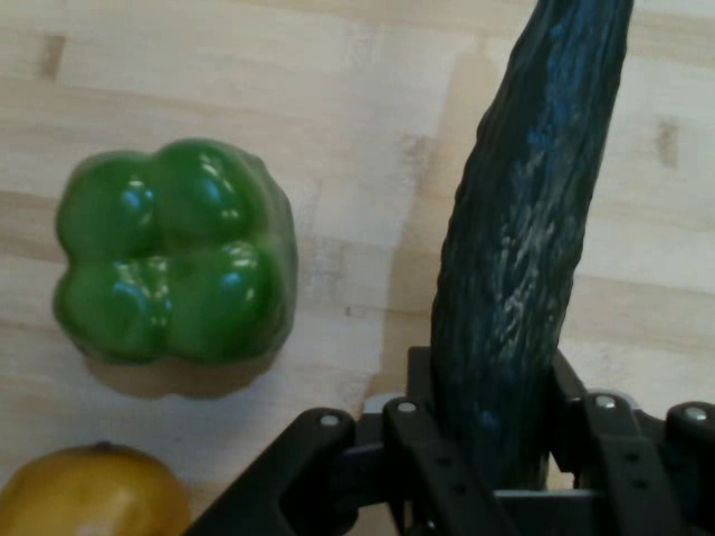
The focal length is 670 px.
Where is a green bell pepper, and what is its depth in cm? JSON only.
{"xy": [172, 269], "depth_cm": 17.4}
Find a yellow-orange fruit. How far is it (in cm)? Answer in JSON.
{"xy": [89, 491], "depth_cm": 18.3}
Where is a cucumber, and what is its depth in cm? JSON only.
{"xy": [525, 223], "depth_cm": 14.8}
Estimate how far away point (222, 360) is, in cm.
17.9
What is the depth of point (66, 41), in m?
0.277
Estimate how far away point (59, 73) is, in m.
0.272
